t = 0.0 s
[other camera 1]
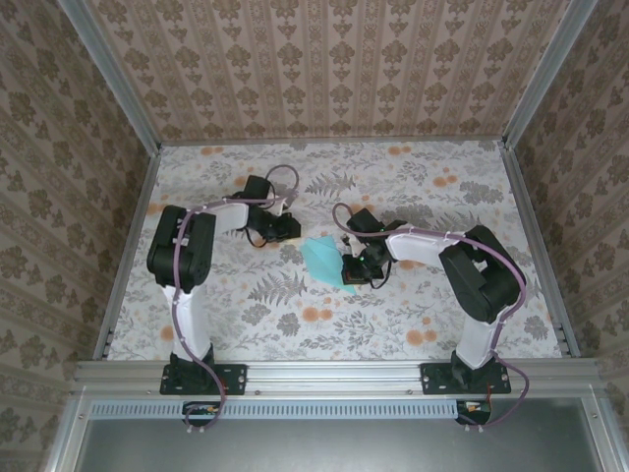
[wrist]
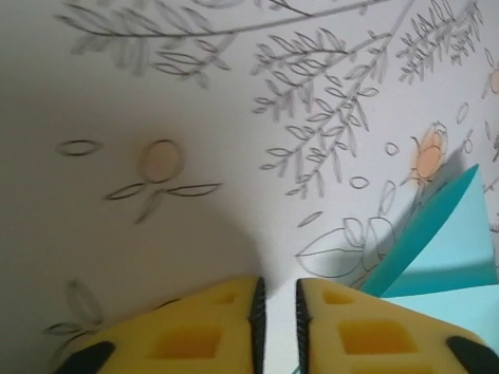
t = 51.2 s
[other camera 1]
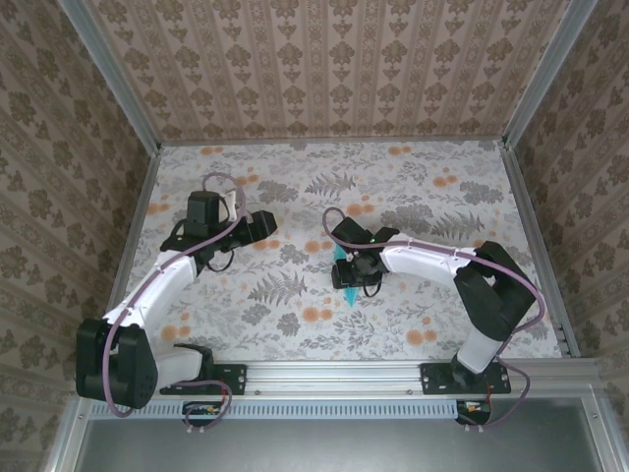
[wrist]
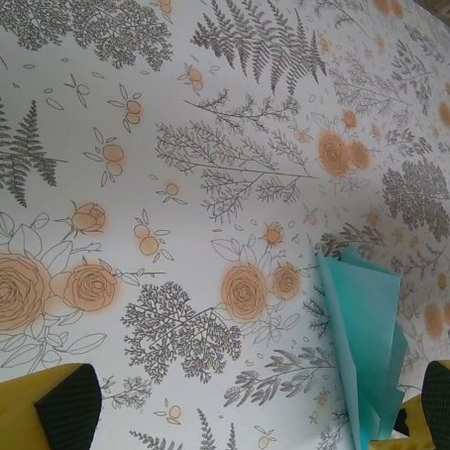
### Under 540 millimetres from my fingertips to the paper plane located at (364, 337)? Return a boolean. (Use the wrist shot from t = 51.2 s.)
true

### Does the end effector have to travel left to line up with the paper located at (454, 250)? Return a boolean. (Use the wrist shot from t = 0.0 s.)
false

